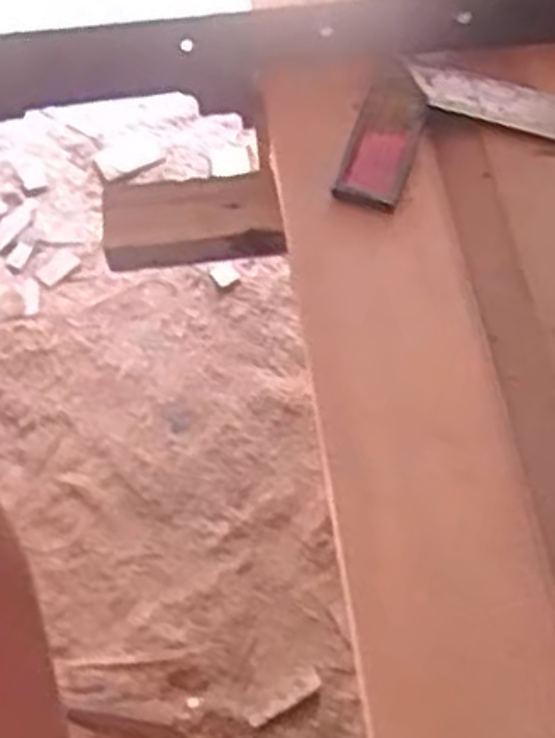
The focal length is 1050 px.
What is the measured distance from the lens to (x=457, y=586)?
20.59 inches

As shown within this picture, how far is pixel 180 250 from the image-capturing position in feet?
2.292

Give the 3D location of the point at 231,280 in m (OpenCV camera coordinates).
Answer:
(-0.067, -0.129, 1.537)

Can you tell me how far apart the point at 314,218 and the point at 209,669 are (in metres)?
0.832

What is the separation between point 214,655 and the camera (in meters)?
1.335

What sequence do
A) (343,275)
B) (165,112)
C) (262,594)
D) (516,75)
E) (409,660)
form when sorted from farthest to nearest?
1. (165,112)
2. (262,594)
3. (516,75)
4. (343,275)
5. (409,660)

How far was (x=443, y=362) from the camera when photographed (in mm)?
596

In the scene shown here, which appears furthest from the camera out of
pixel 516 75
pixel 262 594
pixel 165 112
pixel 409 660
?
pixel 165 112

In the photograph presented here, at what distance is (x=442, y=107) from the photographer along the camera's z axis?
68.3cm

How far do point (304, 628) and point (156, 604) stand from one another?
0.187 metres

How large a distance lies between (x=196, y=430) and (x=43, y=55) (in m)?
0.827

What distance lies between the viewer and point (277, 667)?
1325mm

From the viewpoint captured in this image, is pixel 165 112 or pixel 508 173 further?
pixel 165 112

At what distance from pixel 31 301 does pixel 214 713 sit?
627 mm

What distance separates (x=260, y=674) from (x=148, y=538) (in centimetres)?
22.4

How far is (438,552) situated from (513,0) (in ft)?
1.322

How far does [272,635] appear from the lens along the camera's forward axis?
1349 mm

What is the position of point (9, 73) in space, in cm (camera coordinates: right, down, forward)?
(-17.6, -19.3, 68.7)

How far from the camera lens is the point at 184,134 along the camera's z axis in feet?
5.547

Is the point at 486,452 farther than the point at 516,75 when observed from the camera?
No

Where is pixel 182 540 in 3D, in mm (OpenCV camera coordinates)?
(-121, 219, 1397)

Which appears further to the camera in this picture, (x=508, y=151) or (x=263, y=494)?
(x=263, y=494)

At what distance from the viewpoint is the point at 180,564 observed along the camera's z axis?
4.550 feet
